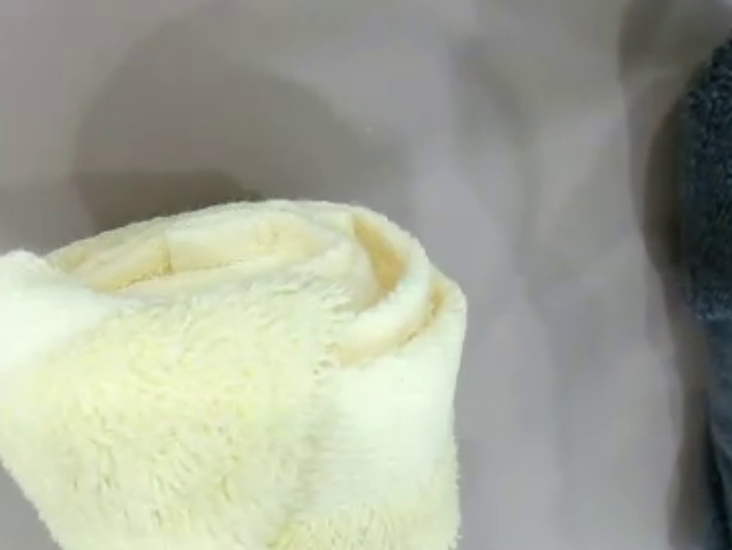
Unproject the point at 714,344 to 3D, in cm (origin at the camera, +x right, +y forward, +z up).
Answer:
(9.3, 18.0, -1.6)

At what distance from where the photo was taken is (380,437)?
103 mm

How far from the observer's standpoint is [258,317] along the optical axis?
0.099m

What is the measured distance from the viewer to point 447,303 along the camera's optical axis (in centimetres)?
11.6

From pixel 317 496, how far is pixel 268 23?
3.64 inches

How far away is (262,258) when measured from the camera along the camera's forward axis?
0.380 feet

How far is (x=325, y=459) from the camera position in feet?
0.327

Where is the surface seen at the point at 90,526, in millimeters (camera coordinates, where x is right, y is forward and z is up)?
(-38, 94, -35)

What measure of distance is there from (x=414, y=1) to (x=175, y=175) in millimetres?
62

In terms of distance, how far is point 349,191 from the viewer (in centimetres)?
15.9

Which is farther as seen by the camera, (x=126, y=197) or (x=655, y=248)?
(x=655, y=248)

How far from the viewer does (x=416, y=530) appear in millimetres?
109

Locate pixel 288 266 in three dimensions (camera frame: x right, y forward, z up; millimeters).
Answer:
(-12, 112, 1)

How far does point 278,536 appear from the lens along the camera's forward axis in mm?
98

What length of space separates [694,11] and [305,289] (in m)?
0.139

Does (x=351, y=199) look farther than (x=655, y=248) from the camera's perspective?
No

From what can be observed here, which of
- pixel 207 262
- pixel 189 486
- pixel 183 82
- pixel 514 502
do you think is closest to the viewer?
pixel 189 486

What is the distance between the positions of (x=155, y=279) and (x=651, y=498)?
7.50 inches

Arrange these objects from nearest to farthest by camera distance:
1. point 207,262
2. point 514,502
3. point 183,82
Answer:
point 207,262 < point 183,82 < point 514,502

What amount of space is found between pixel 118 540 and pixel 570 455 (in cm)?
15.0

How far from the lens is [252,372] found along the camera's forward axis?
0.315 feet

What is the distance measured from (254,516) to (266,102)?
0.279ft
